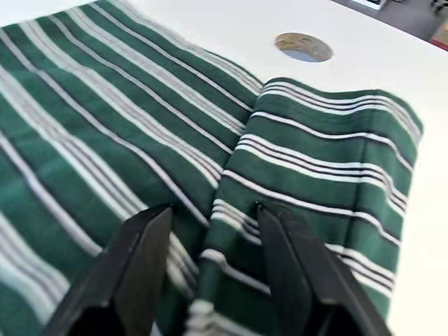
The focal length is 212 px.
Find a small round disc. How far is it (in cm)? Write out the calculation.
Pixel: (302, 47)
Edges: (275, 38), (331, 56)
Span in pixels = √((331 − 275)² + (56 − 38)²) = 59 px
Actual span ≈ 5.6 cm
Distance = focal length × actual span ÷ span in pixels = 212 × 5.6 ÷ 59 = 20.1 cm
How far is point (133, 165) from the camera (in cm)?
10.5
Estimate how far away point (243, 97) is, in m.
0.150
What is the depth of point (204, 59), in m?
0.166
